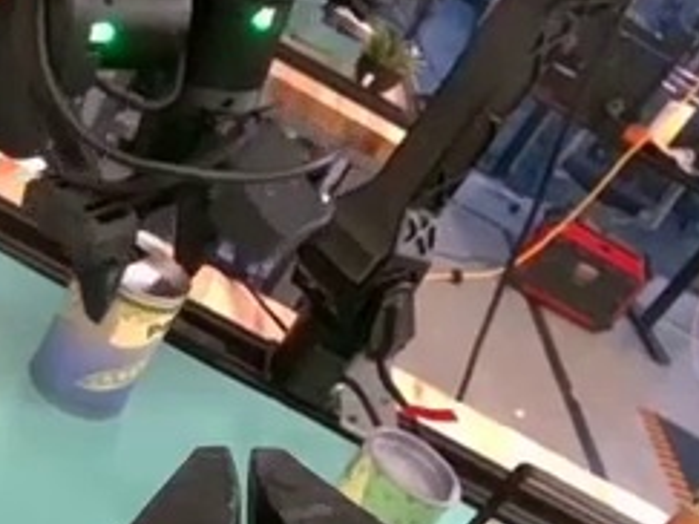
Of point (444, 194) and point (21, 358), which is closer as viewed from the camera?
point (21, 358)

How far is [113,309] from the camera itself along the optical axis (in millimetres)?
534

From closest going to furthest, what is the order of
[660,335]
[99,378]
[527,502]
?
1. [99,378]
2. [527,502]
3. [660,335]

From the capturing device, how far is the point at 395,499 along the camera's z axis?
1.766 feet

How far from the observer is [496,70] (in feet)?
2.024

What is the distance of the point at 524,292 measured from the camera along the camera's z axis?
168.21 inches

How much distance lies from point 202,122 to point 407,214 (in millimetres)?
209

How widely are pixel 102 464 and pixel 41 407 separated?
2.11 inches

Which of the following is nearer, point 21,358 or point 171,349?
point 21,358

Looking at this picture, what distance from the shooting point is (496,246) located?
430.1 cm

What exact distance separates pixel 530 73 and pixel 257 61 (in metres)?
0.217

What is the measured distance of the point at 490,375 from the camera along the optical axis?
334.9 cm

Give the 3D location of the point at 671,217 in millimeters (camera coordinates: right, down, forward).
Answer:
(1403, -185, 4554)

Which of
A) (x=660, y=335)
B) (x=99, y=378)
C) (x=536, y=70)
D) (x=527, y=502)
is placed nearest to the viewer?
(x=99, y=378)

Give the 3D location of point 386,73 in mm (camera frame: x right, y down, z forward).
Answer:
(62, -362, 1901)

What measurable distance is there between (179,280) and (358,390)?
214mm

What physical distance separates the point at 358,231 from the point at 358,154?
1113 millimetres

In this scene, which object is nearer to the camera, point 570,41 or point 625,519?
point 570,41

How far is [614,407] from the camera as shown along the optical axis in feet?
12.267

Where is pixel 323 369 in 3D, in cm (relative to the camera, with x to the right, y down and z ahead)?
(-2.1, 8.0, 69.6)

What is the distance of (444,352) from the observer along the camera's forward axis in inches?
130.36

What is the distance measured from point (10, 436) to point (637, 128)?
396.1 cm

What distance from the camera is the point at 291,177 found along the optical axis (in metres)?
0.484
